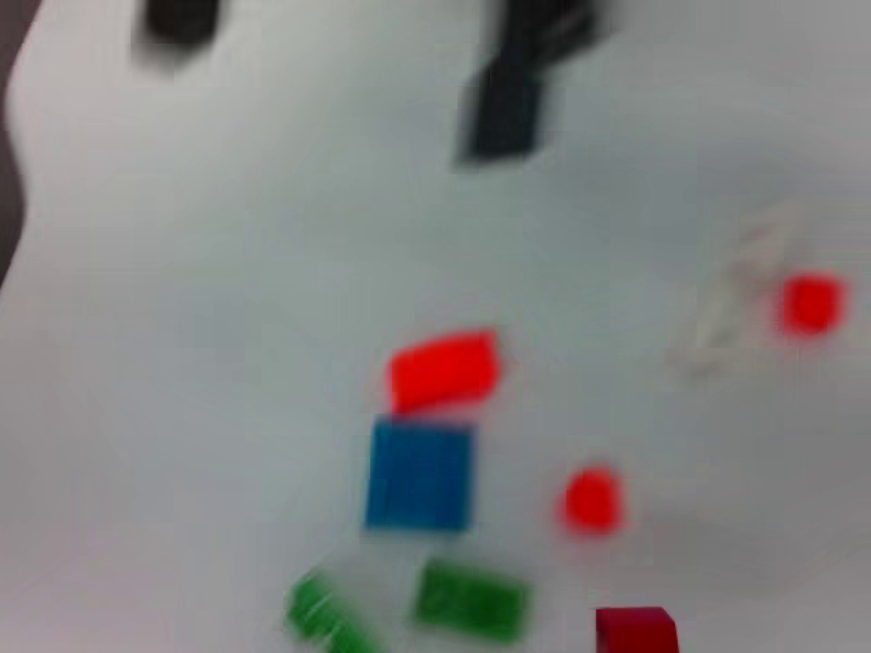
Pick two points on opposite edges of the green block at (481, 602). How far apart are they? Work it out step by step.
Actual size ≈ 3.4 cm
Opposite edges: (420, 588), (527, 614)
Size in pixels = √((527 − 420)² + (614 − 588)²) = 110 px
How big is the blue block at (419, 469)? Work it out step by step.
Actual size ≈ 3.3 cm
Opposite edges: (417, 528), (422, 423)
Size in pixels = √((422 − 417)² + (528 − 423)²) = 105 px
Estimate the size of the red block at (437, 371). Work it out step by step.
Actual size ≈ 3.8 cm
Opposite edges: (391, 380), (498, 361)
Size in pixels = √((498 − 391)² + (380 − 361)²) = 109 px
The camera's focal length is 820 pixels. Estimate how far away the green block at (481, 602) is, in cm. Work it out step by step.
Distance from the camera = focal length × actual size / size in pixels = 820 × 3.4 / 110 = 25.3 cm
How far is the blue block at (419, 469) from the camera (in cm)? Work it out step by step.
Distance from the camera = focal length × actual size / size in pixels = 820 × 3.3 / 105 = 25.8 cm
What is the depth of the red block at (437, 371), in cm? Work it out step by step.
Distance from the camera = focal length × actual size / size in pixels = 820 × 3.8 / 109 = 28.6 cm
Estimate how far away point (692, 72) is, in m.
0.332
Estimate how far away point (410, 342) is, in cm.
28.1
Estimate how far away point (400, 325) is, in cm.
28.2
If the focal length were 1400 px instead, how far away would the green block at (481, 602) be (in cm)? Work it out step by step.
Distance from the camera = focal length × actual size / size in pixels = 1400 × 3.4 / 110 = 43.3 cm
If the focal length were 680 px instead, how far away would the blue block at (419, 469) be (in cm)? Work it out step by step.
Distance from the camera = focal length × actual size / size in pixels = 680 × 3.3 / 105 = 21.4 cm
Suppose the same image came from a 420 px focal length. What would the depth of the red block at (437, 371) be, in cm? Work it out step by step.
Distance from the camera = focal length × actual size / size in pixels = 420 × 3.8 / 109 = 14.6 cm
